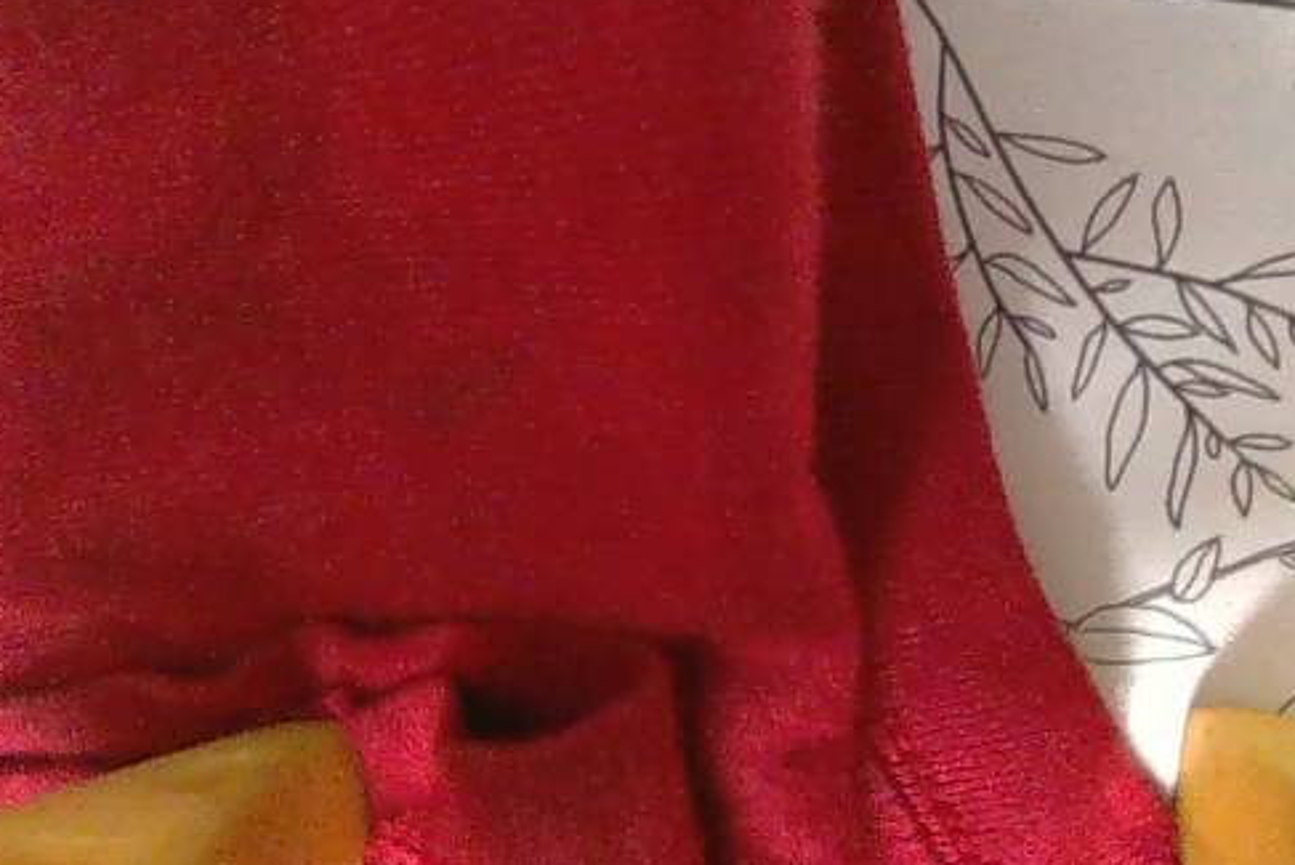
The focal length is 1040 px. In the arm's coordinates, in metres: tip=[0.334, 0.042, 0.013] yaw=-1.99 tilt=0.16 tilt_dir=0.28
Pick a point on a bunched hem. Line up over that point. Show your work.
Bunched hem: pixel (963, 794)
Where the gripper would land: (768, 762)
Gap right in the image ≈ 0.017 m
Gap up in the image ≈ 0.001 m
Image right, in the arm's axes = (cos(yaw), sin(yaw)) = (cos(-1.99), sin(-1.99)) = (-0.407, -0.913)
Image up, in the arm's axes = (-sin(yaw), cos(yaw)) = (0.913, -0.407)
Move = gap right × image right + gap up × image up = 0.017 × (-0.407, -0.913) + 0.001 × (0.913, -0.407) = (-0.006, -0.016) m
Goal = tip + move = (0.334, 0.042) + (-0.006, -0.016) = (0.328, 0.026) m
Distance to move = √((-0.006)² + (-0.016)²) = 0.017 m
Already lined up (within 0.02 m)? 0.017 < 0.02, so yes
